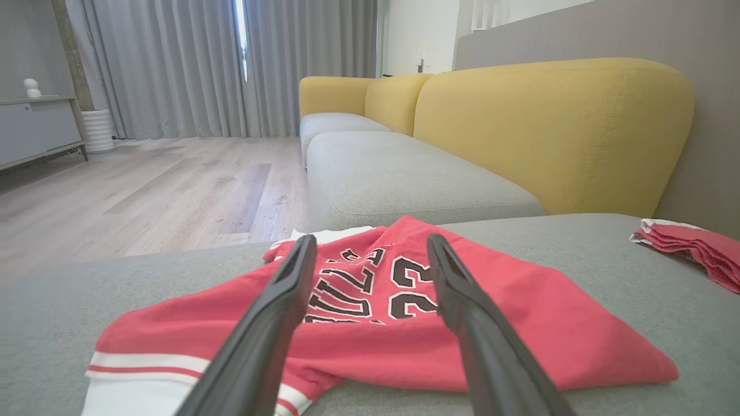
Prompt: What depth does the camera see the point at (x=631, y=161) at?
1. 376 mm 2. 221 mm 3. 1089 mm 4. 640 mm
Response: 4. 640 mm

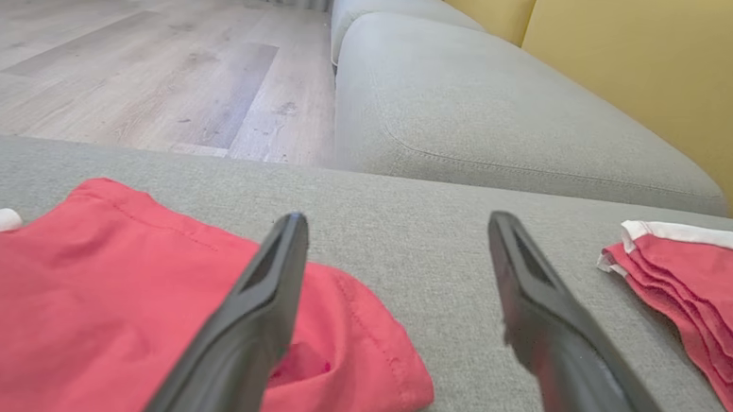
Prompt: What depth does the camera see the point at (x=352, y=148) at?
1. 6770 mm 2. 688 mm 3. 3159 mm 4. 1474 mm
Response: 2. 688 mm

